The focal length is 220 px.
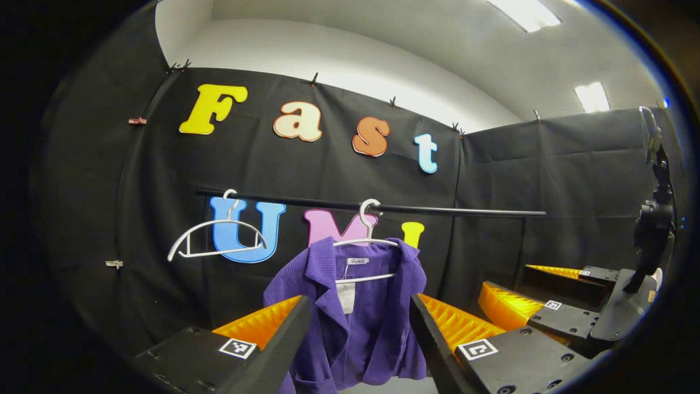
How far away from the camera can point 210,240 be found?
2.481 ft

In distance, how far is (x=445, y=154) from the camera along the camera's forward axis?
3.779ft

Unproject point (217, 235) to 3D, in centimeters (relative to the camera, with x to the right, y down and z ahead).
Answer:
(-55.6, 18.2, 76.9)

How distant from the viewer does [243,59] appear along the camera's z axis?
1.101 m

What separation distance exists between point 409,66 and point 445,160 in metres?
1.321

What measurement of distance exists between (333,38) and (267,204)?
178.3 cm

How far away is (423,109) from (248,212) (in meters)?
1.310

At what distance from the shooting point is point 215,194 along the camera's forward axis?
54.5 centimetres

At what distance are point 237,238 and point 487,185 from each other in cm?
119.1

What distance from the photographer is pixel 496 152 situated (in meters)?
0.946

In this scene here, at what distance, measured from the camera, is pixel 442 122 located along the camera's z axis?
1366mm

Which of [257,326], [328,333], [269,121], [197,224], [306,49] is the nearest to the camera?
[257,326]

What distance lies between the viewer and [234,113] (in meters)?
0.839

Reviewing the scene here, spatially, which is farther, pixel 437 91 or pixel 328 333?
pixel 437 91

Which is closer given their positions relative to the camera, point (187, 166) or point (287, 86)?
point (187, 166)

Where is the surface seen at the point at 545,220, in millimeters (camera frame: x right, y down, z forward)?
(950, 134, 729)

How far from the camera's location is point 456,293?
0.987 m
